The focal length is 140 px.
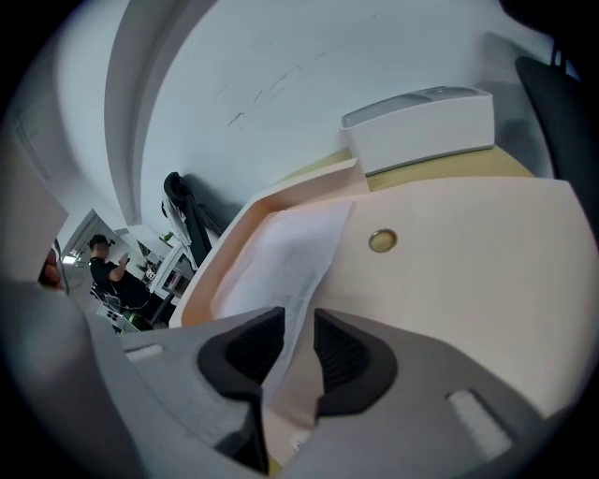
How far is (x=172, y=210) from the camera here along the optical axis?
1.871ft

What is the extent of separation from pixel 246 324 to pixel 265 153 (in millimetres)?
509

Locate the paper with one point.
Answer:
[282,263]

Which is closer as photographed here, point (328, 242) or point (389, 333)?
point (389, 333)

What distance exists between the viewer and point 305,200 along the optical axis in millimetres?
248

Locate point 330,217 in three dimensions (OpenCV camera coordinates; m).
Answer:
(0.047, -0.032, 0.202)

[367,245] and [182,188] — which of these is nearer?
[367,245]

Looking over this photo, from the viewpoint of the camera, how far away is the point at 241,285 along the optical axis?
0.21 meters

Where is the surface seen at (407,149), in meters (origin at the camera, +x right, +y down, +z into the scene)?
(0.165, -0.136, 0.160)

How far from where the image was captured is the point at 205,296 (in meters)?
0.19

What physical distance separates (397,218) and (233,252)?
0.811ft

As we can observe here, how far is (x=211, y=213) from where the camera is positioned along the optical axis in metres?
0.79

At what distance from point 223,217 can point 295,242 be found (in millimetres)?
765

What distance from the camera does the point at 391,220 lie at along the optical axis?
0.14m

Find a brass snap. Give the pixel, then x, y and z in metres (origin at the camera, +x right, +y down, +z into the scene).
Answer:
(381, 240), at (0.089, 0.002, 0.139)

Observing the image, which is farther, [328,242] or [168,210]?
[168,210]

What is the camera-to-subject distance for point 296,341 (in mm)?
121

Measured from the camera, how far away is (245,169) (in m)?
0.51

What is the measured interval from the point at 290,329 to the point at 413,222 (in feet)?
0.57
